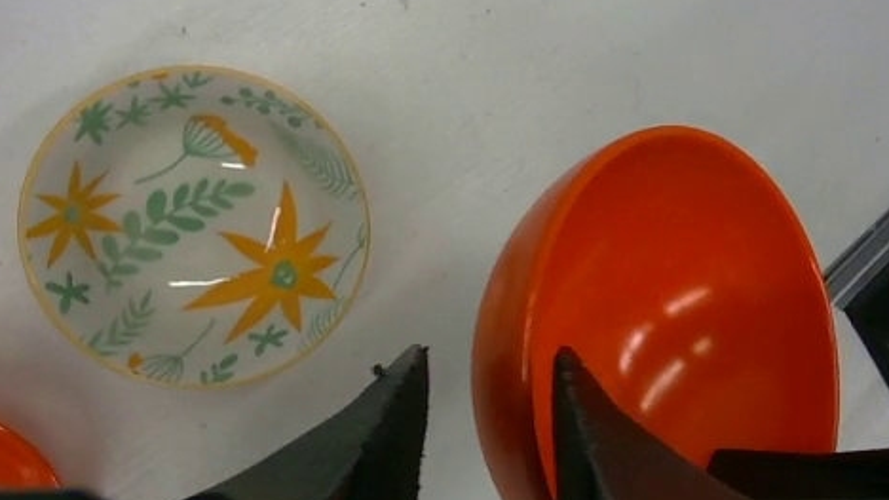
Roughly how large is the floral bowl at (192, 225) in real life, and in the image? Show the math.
Physical size ~ 11.8 cm
Edge pixels: (193, 67), (193, 386)
Apparent size = 386 - 67 = 319 px
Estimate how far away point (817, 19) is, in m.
0.450
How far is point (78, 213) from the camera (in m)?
0.276
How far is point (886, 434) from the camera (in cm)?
48.8
